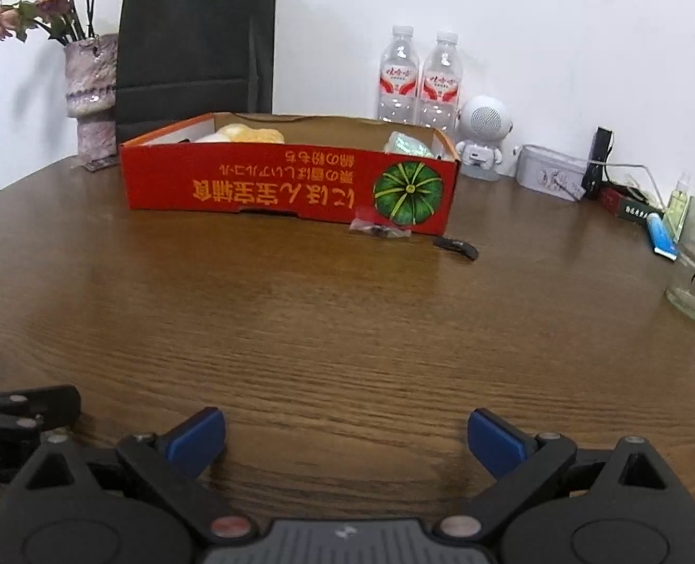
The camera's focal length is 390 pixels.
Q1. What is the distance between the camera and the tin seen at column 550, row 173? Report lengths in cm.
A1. 54.0 cm

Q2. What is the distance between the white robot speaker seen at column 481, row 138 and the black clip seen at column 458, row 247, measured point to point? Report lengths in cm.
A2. 32.3 cm

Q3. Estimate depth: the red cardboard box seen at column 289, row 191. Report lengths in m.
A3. 0.335 m

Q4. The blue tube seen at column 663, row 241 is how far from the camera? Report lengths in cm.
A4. 42.1 cm

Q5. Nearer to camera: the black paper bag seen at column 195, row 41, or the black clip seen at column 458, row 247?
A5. the black clip

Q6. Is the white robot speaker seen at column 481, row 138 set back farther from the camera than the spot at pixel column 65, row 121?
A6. no

